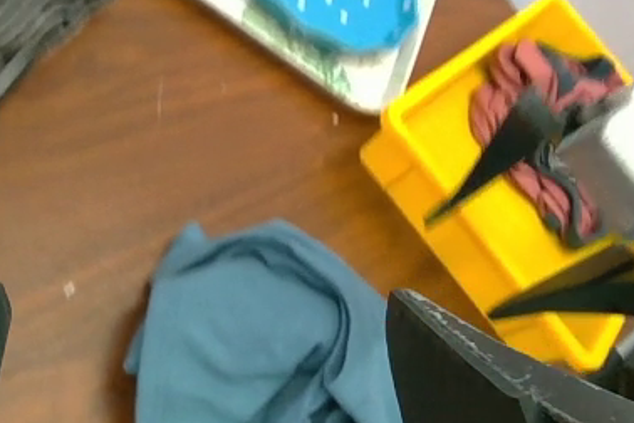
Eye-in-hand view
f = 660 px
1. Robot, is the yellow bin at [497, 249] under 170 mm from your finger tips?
no
